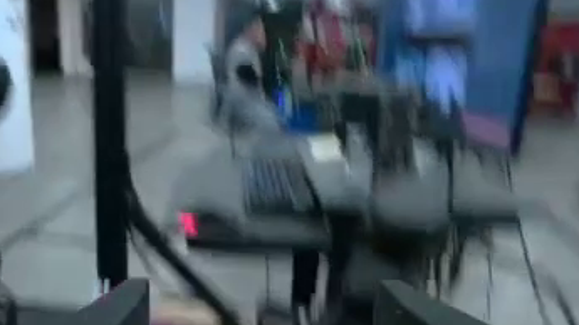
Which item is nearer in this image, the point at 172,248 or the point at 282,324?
the point at 172,248

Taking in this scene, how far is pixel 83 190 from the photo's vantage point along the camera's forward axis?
4.023 m

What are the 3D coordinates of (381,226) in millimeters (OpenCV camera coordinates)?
(78, 57, 489)

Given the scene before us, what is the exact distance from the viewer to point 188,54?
5.708 m

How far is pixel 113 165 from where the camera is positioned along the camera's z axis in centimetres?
69.3

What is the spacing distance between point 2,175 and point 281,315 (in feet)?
13.385

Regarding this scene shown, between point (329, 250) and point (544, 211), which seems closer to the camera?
point (329, 250)

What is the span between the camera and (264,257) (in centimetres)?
111.3

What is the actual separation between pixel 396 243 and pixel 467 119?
645 millimetres

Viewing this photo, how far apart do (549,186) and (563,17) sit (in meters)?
1.590

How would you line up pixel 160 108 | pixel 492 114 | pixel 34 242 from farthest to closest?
pixel 160 108, pixel 34 242, pixel 492 114

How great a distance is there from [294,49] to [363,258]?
4.564m

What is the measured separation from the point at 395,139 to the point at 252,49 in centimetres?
443.5

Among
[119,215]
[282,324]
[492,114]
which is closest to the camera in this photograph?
[119,215]

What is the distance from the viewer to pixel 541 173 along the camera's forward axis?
557.1 centimetres

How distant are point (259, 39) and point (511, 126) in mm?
4193

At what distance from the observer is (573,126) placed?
19.320 ft

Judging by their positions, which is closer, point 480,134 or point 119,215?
point 119,215

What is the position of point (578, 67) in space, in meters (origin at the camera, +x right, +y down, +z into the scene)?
(2.725, -0.887, 5.741)

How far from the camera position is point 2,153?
4.048 m

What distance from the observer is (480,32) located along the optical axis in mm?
1061

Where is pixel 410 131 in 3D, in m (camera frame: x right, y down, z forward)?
(0.134, -0.034, 0.652)

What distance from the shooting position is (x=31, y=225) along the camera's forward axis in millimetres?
3284
